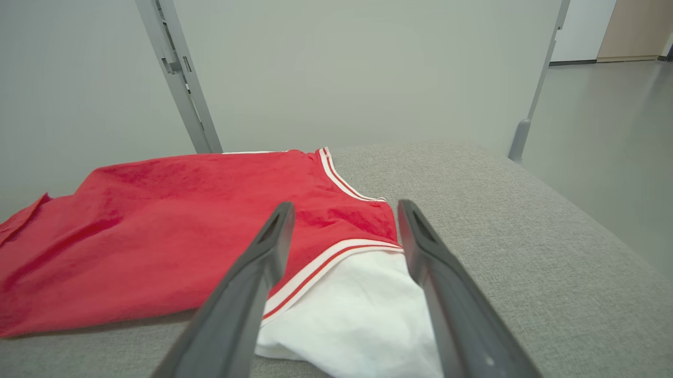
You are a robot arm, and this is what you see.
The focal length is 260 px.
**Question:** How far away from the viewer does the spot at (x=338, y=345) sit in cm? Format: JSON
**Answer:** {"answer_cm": 15.1}

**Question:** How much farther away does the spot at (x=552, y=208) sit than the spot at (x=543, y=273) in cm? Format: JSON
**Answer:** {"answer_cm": 7.4}

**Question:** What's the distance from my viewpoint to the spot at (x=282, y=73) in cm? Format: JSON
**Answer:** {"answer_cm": 66.8}

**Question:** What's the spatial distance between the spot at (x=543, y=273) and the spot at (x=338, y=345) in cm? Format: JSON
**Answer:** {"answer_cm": 18.3}

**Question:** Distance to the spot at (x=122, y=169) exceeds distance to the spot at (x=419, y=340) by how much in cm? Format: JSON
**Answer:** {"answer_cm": 15.5}

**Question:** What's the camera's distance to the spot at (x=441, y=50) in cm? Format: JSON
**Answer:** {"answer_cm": 68.8}

